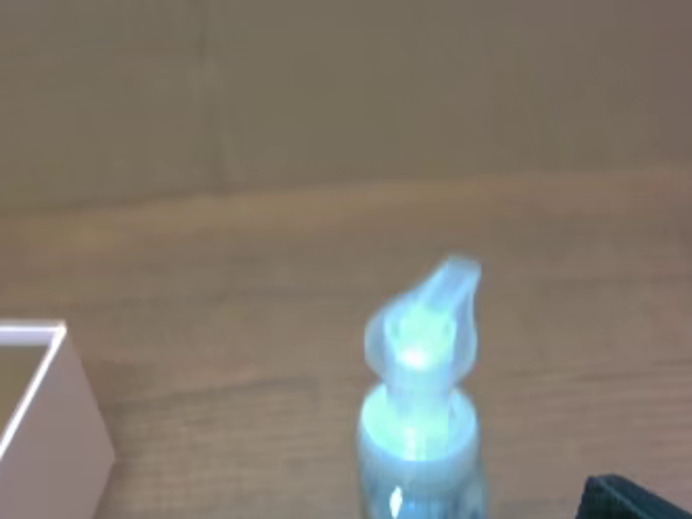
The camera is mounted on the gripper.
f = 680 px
camera range to the point at (351, 286): 50 centimetres
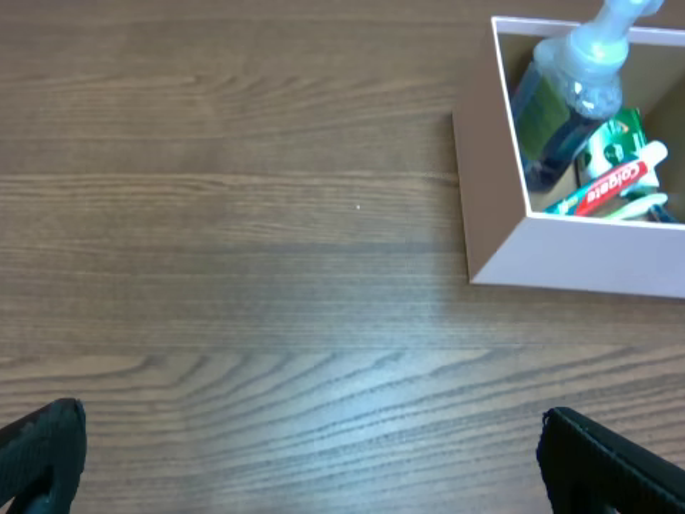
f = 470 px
camera range to the point at (129, 376): 31 centimetres
